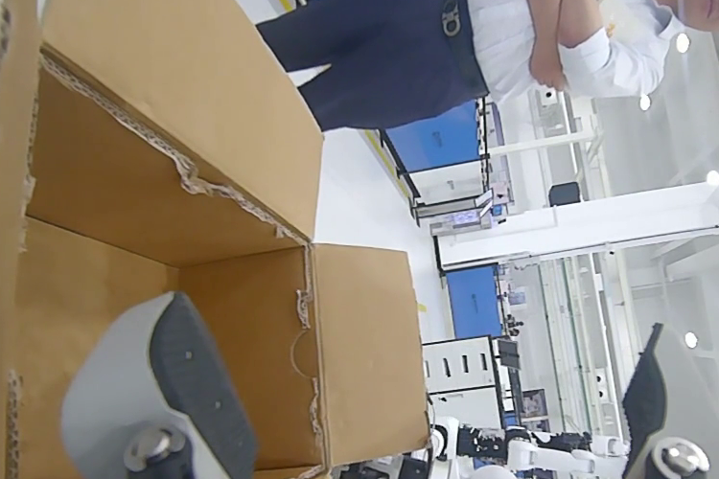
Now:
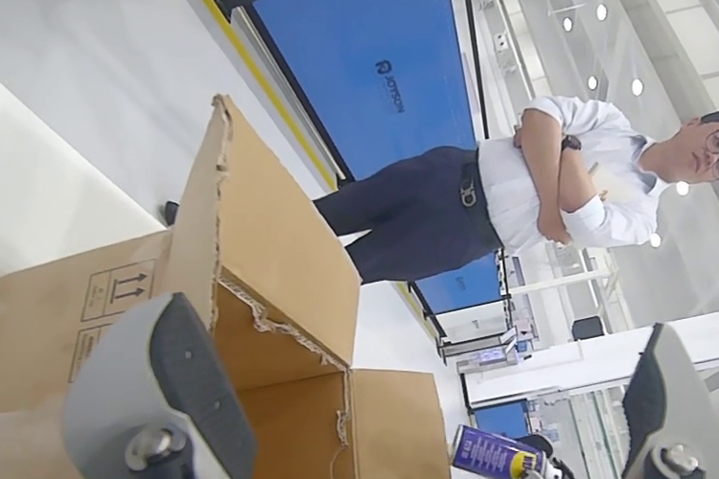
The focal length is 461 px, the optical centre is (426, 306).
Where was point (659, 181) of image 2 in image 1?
[673, 20]
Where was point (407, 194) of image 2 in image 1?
[377, 17]
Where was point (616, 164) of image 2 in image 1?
out of view
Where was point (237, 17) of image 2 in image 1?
out of view
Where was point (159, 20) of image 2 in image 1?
out of view
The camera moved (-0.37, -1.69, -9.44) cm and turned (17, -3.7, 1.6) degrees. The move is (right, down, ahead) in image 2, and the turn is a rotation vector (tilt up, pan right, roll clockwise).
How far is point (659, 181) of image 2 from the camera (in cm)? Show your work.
Same point in image 1: (673, 20)
Lens distortion: too large to triangulate
Depth ~ 128.8 cm
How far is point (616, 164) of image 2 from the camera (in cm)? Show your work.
Same point in image 1: out of view, so can't triangulate
Depth ~ 126.0 cm
